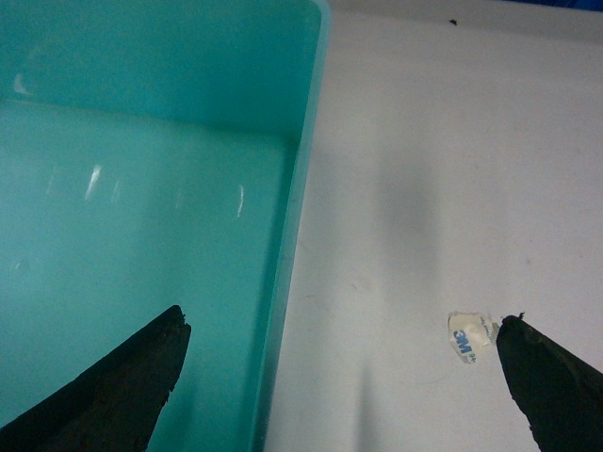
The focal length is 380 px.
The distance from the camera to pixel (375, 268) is 23.0 cm.
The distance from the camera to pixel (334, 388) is 20.4 cm.
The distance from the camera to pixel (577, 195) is 25.5 cm.
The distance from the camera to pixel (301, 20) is 17.0 cm.
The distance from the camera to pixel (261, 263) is 22.8 cm.
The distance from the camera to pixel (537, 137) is 27.1 cm.
